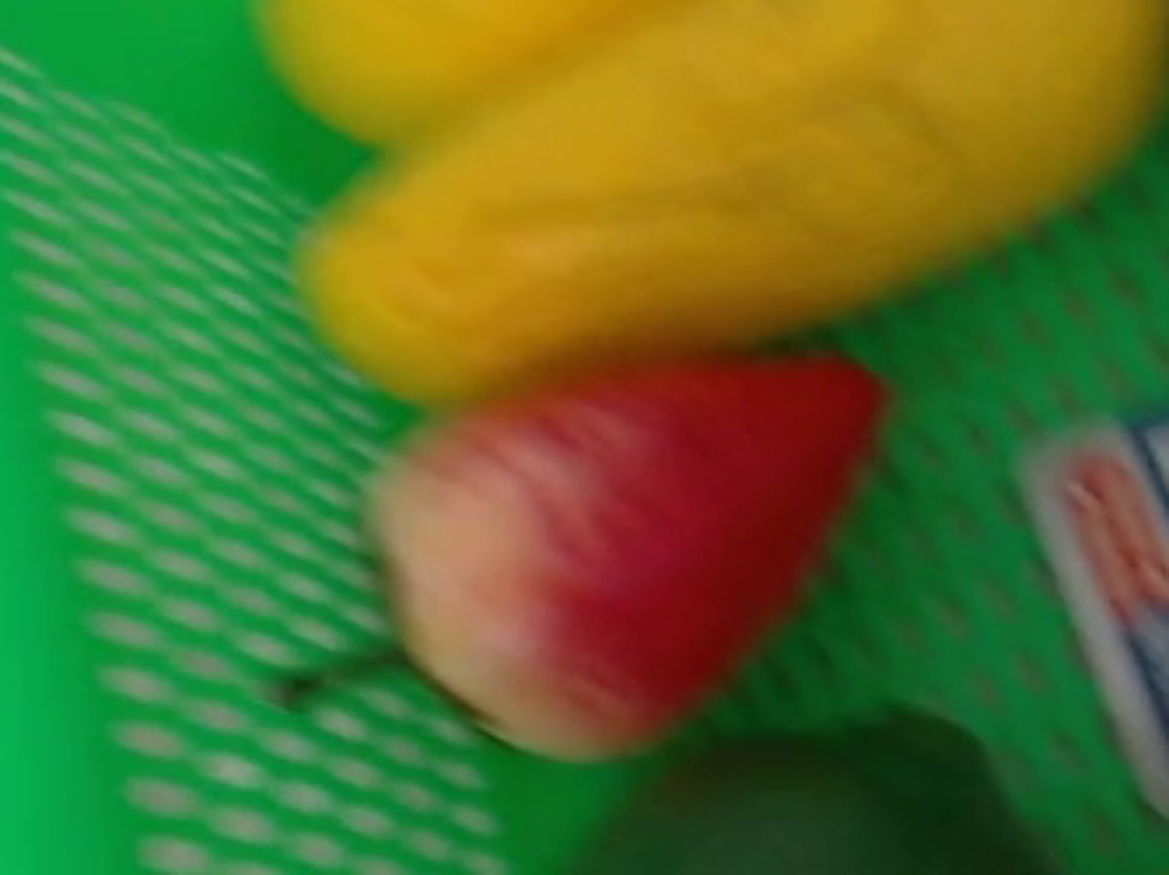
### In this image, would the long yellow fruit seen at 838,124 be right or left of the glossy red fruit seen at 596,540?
Right

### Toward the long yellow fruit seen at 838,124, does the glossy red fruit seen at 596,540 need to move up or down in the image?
Up

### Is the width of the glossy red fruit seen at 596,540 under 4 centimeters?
Nope

